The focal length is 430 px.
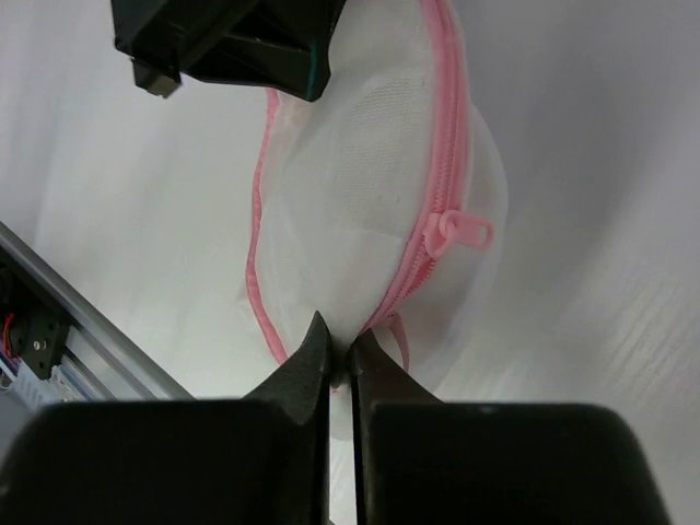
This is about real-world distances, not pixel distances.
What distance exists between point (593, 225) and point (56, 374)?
0.431m

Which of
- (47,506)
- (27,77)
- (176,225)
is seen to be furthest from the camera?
(27,77)

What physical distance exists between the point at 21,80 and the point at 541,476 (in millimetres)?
513

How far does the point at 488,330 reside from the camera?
0.652ft

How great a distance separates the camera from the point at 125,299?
330 millimetres

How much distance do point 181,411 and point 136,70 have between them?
0.386 ft

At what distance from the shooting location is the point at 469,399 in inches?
8.06

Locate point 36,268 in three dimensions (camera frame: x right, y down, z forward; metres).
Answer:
(-0.288, 0.005, 0.391)

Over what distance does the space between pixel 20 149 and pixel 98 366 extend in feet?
0.732

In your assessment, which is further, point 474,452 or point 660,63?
point 660,63

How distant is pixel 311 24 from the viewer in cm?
15.9

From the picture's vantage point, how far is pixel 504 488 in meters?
0.030

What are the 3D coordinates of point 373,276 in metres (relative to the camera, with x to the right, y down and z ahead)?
(0.006, 0.003, 0.107)

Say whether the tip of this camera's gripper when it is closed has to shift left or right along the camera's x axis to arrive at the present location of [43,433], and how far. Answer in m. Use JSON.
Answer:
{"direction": "left", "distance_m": 0.022}

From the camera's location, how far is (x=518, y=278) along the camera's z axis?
0.191 m

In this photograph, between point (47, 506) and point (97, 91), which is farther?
point (97, 91)

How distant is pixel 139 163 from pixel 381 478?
1.096 ft

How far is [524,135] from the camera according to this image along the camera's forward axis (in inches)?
7.32

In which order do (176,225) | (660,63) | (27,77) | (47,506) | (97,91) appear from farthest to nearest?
(27,77)
(97,91)
(176,225)
(660,63)
(47,506)

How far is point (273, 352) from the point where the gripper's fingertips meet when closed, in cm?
10.8

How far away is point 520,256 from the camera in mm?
190

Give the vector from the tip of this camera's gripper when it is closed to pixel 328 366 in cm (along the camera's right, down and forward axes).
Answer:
(-0.2, 0.3, -5.2)

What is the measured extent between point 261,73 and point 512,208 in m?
0.122

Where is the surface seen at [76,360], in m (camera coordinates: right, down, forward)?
(-0.237, 0.084, 0.369)

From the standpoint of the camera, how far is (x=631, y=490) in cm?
3.0

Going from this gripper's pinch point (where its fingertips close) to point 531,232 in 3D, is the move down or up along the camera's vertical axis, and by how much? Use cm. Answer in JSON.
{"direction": "up", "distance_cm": 3.4}

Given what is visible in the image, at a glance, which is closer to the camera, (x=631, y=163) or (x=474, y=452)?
(x=474, y=452)
